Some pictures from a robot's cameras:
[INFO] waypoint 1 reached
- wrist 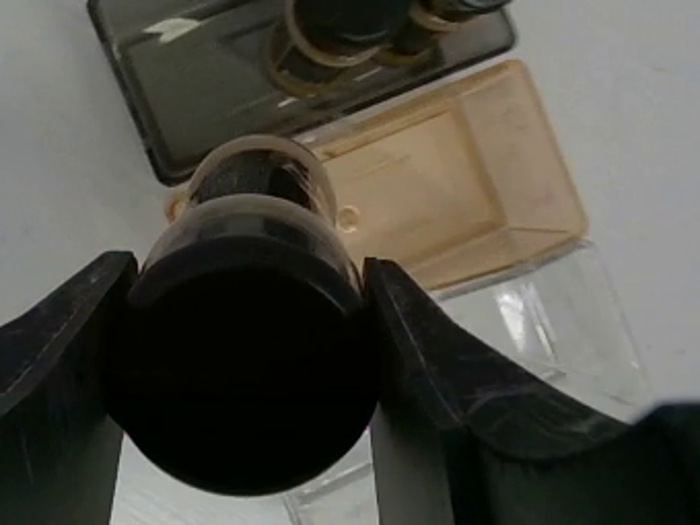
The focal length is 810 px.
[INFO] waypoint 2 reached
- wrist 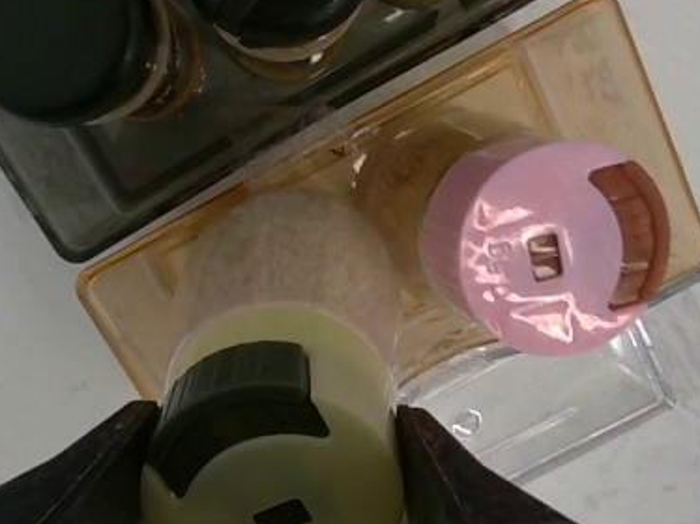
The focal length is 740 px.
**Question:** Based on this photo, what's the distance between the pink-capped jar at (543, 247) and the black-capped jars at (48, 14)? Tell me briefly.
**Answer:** I get 11.0 cm.

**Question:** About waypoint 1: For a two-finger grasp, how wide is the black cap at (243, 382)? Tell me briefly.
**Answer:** I'd put it at 3.8 cm.

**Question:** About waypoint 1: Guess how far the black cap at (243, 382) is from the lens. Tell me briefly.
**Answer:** 11.7 cm or so.

